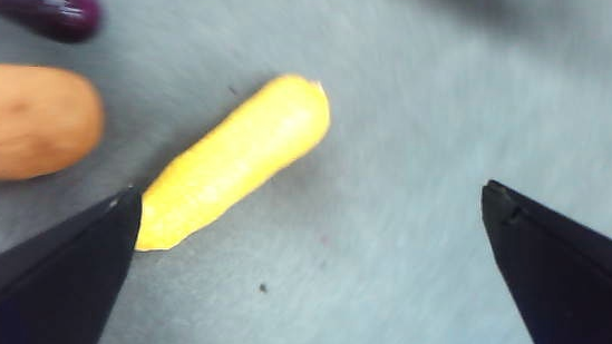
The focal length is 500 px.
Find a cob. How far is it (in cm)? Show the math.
Position in the image: (233, 159)
Endpoints: (203, 136), (249, 193)
Span in the image = √((249 - 203)² + (193 - 136)²) = 73 px
Physical span ≈ 4.1 cm
Distance from the camera = focal length × physical span / span in the image = 500 × 4.1 / 73 = 28.1 cm
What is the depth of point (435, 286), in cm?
29.6
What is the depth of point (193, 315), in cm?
27.5
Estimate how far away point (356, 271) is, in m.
0.294
